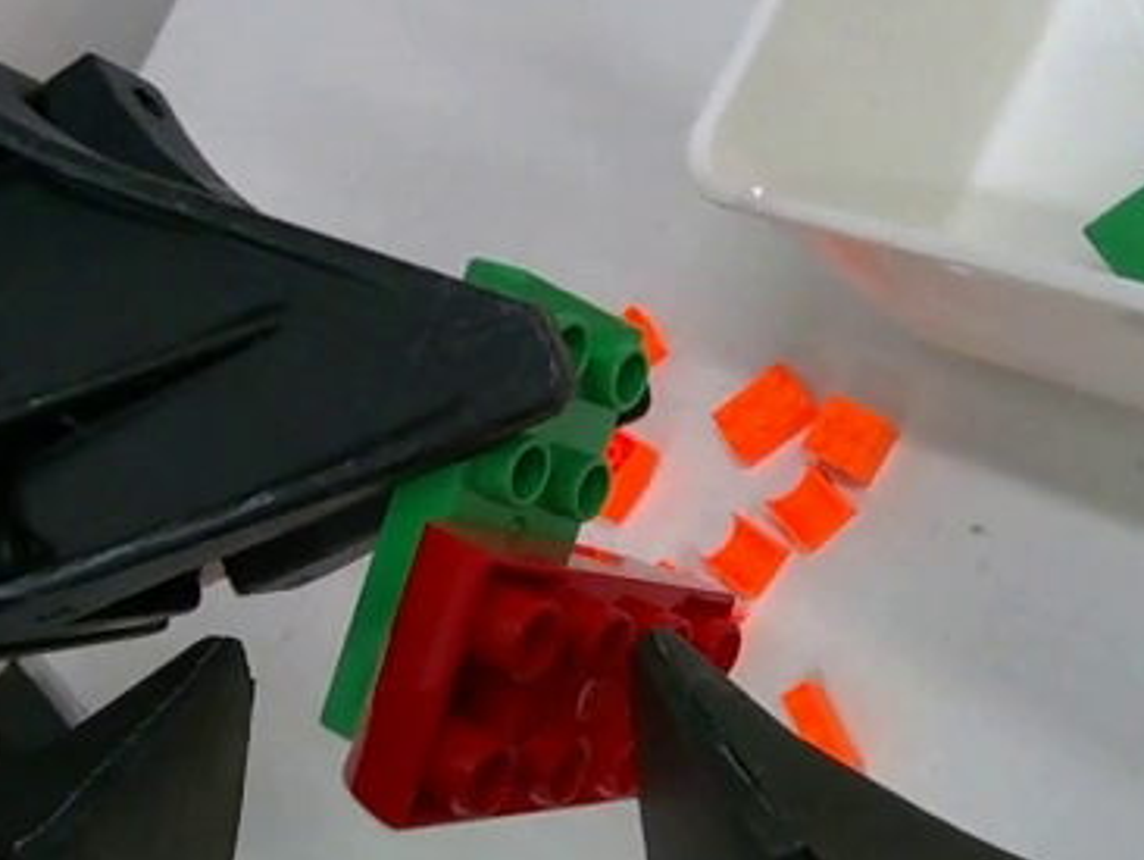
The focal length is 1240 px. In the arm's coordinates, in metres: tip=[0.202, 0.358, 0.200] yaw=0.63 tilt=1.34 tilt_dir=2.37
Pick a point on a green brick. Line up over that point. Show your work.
Green brick: pixel (542, 483)
Going straight down, the gripper lands at: (437, 659)
Gap right in the image: about 0.011 m
Gap up in the image: about 0.023 m
Image right, in the arm's axes = (cos(yaw), sin(yaw)) = (cos(0.63), sin(0.63)) = (0.808, 0.589)
Image up, in the arm's axes = (-sin(yaw), cos(yaw)) = (-0.589, 0.808)
Move = gap right * image right + gap up * image up = 0.011 * (0.808, 0.589) + 0.023 * (-0.589, 0.808) = (-0.005, 0.025) m
New position = tip + move = (0.202, 0.358) + (-0.005, 0.025) = (0.197, 0.383) m
Distance to move = sqrt((-0.005)^2 + 0.025^2) = 0.025 m
Lined up before the move (within 0.02 m)? 0.025 >= 0.02, so no
